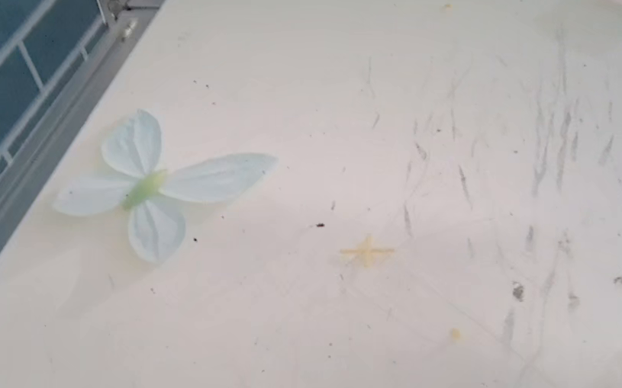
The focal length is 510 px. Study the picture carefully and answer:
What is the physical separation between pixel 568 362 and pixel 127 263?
0.199 m

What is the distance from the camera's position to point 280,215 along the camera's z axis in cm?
25.9

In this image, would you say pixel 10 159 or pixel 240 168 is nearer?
pixel 240 168

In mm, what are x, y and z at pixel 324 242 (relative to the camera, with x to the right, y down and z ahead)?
(6, 23, 244)

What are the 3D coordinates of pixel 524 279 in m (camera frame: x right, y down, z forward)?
(0.091, 0.035, 0.221)

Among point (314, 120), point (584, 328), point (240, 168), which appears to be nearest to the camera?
point (584, 328)

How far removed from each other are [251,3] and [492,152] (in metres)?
0.232

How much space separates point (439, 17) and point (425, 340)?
0.249 m

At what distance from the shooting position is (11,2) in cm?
36.8

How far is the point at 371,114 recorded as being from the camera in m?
0.311

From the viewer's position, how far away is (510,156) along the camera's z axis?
0.902 feet

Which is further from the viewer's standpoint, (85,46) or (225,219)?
(85,46)

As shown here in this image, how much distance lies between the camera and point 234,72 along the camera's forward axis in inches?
14.32

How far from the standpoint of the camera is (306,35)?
38.7cm

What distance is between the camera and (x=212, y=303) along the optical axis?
0.735ft

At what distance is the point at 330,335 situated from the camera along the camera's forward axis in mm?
208

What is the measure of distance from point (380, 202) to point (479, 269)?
0.058 m

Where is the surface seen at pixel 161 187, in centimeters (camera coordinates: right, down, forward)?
(-8.3, -0.1, 28.7)

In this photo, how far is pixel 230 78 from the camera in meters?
0.358

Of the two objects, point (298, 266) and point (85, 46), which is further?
point (85, 46)

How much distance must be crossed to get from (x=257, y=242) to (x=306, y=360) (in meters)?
0.068

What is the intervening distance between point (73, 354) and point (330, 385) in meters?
0.115

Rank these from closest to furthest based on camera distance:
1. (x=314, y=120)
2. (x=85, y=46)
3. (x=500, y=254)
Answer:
(x=500, y=254) → (x=314, y=120) → (x=85, y=46)
